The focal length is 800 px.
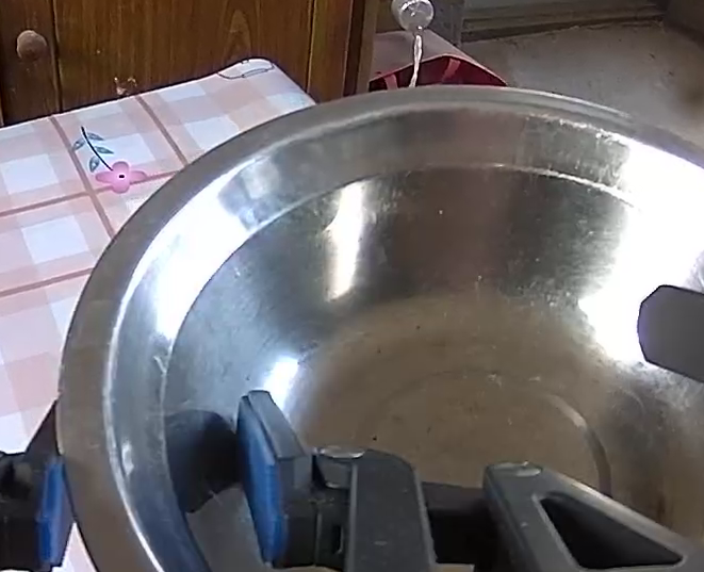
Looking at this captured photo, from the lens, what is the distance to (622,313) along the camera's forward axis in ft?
0.642

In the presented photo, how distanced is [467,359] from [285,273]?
52mm

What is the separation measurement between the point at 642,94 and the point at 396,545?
181.6 cm

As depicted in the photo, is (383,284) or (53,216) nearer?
(383,284)

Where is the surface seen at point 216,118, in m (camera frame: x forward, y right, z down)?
(0.556, -0.095, -0.120)

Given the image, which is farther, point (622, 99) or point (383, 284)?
point (622, 99)

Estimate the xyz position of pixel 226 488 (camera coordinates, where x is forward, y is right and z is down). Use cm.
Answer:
(15.6, -2.4, 4.1)

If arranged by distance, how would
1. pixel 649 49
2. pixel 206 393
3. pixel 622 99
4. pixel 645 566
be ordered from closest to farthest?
pixel 645 566
pixel 206 393
pixel 622 99
pixel 649 49

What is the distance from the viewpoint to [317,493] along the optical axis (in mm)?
106

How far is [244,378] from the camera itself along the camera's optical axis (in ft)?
0.565

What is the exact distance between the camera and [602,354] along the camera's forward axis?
19.7cm

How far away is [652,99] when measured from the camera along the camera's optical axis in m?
1.702

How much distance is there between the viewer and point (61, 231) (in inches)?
17.70

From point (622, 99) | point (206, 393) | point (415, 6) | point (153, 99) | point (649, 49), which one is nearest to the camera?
point (206, 393)

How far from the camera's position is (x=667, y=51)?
192.8 cm

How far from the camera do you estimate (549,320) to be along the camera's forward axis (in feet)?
0.661

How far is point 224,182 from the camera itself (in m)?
0.169

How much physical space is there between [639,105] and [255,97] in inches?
52.28

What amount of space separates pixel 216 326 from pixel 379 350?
0.151ft

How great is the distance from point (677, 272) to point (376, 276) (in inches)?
3.04

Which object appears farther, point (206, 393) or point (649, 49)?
point (649, 49)

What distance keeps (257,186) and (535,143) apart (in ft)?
0.238

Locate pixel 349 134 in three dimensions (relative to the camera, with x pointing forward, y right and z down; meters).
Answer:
(0.186, 0.000, -0.035)
